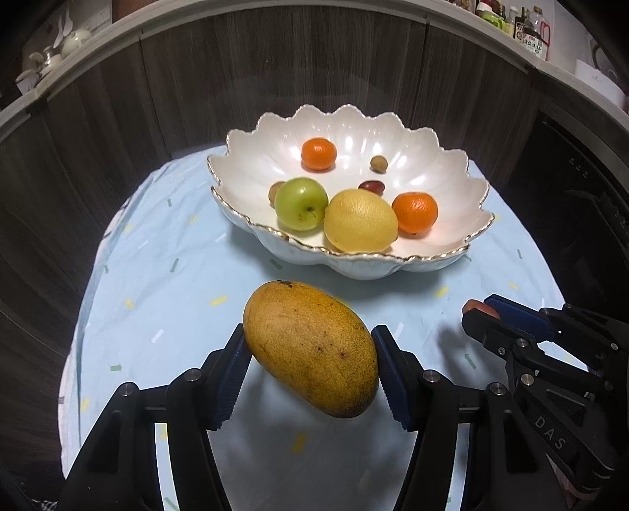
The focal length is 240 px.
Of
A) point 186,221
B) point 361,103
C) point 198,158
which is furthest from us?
point 361,103

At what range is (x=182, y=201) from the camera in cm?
25.9

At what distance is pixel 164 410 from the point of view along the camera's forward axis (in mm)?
60

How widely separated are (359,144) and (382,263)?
0.24m

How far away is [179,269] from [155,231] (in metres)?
0.07

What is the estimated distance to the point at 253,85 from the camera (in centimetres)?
37.3

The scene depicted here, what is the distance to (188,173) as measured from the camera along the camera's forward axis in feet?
0.97

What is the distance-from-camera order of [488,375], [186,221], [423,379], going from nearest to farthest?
1. [423,379]
2. [488,375]
3. [186,221]

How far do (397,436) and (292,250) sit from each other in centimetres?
14.1

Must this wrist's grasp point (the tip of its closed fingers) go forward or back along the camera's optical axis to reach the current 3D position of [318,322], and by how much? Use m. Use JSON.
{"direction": "back", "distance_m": 0.032}

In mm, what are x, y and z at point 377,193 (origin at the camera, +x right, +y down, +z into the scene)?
(71, -81, 247)

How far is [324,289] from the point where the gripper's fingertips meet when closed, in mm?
65

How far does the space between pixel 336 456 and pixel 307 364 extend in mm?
86

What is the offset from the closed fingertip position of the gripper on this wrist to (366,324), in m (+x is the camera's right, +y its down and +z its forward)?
(0.041, 0.008, 0.044)

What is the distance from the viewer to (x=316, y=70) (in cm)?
36.0

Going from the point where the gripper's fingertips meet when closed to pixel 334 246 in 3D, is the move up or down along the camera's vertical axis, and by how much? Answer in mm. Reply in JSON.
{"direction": "up", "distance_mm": 52}

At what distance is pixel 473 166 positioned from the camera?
314 millimetres

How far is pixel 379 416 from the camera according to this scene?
0.13m

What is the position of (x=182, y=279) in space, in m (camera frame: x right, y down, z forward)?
(-0.115, 0.010, 0.193)

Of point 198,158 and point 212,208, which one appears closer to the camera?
point 212,208

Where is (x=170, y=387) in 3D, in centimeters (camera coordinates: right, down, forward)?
(-4.8, 4.1, 6.4)

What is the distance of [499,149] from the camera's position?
1.633 feet

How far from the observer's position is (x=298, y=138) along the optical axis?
28.7 centimetres

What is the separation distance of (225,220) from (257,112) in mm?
335

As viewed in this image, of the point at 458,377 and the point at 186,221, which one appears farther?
the point at 186,221

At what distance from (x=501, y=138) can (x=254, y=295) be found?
783 mm

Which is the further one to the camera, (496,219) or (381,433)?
(496,219)
